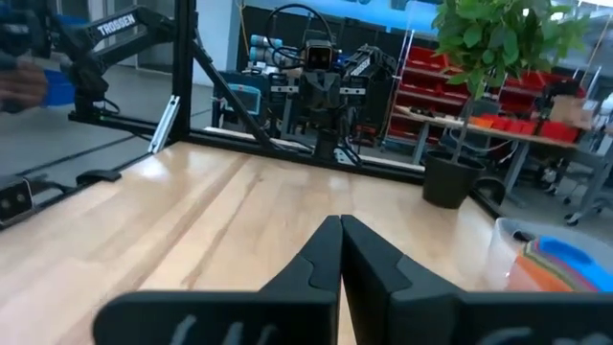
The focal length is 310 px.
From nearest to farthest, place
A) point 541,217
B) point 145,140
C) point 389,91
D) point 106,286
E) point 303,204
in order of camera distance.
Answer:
point 106,286
point 303,204
point 145,140
point 541,217
point 389,91

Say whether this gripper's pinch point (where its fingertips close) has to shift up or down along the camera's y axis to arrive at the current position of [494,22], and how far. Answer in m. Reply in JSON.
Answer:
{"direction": "up", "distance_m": 0.250}

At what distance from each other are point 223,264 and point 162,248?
0.08 metres

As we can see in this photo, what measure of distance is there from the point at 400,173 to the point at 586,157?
132.24 inches

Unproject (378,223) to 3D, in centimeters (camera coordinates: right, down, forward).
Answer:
(11.9, 8.1, 51.9)

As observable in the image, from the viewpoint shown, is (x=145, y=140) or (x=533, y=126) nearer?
(x=145, y=140)

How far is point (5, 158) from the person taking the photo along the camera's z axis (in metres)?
2.06

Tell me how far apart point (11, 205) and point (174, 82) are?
16.68 inches

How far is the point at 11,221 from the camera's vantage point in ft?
1.13

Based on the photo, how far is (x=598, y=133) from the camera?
283.2 centimetres

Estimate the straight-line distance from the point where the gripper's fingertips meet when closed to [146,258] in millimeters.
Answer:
308

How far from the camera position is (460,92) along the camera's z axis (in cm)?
362.1

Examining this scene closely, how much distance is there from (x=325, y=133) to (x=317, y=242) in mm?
659

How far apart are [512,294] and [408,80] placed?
4018 millimetres

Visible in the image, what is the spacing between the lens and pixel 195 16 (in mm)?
657

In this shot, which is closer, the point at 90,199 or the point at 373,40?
the point at 90,199

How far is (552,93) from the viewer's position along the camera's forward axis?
3498mm

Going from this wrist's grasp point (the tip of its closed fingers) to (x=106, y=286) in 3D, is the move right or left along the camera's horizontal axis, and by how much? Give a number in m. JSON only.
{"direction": "left", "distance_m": 0.202}

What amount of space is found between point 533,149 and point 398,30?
2.06m

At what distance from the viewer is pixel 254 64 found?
264.0 centimetres

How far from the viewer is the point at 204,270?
340mm

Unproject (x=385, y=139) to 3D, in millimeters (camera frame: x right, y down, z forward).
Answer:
(949, -435, 3788)

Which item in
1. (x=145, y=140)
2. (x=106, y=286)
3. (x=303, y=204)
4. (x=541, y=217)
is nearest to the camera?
(x=106, y=286)

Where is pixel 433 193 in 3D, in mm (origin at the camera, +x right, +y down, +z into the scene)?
(255, 36, 630)

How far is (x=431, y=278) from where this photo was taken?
0.06m

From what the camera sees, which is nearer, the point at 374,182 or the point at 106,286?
the point at 106,286

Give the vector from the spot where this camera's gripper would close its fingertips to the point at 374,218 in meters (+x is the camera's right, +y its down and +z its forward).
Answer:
(0.105, 0.056, 0.422)
